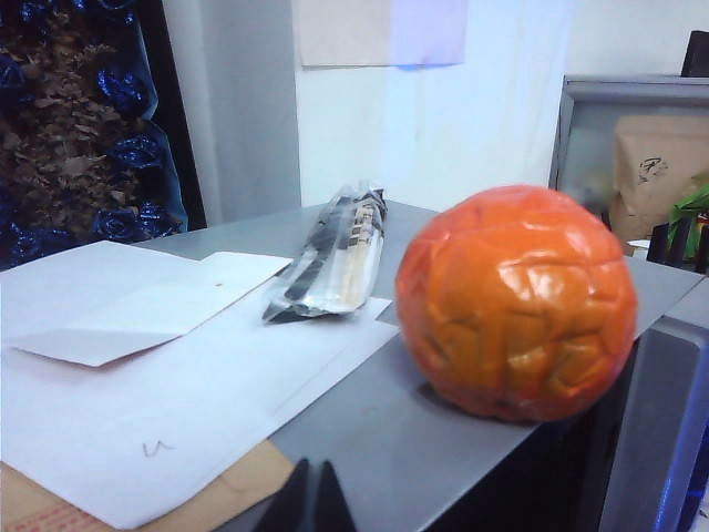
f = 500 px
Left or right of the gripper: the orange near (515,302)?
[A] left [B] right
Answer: [B]
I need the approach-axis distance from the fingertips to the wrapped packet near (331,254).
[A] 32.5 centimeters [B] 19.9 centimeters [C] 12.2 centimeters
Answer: [B]
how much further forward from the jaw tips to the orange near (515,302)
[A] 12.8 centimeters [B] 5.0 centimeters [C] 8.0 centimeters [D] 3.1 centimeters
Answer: [B]
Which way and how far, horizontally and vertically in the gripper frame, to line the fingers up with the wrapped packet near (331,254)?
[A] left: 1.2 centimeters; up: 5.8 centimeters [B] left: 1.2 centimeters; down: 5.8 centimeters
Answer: [B]
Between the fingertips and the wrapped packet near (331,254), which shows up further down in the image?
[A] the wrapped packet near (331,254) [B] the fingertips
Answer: [B]
